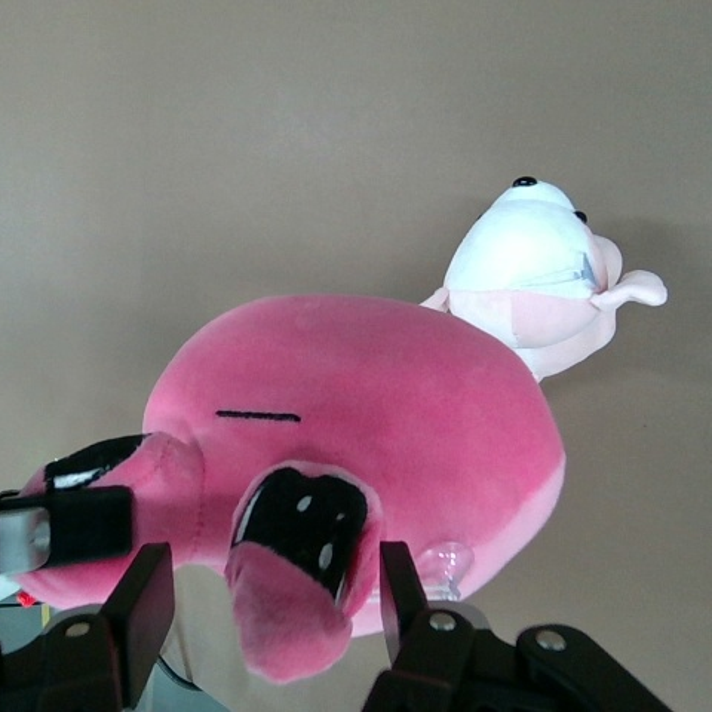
sideways offset of the pink toy at pixel (327, 426) from fingertips: Right: 16 mm
Image vertical correction to aim the jaws at the pink toy at pixel (327, 426): Up
forward distance from the gripper tips along the gripper's axis to the pink toy at pixel (327, 426): 34 mm
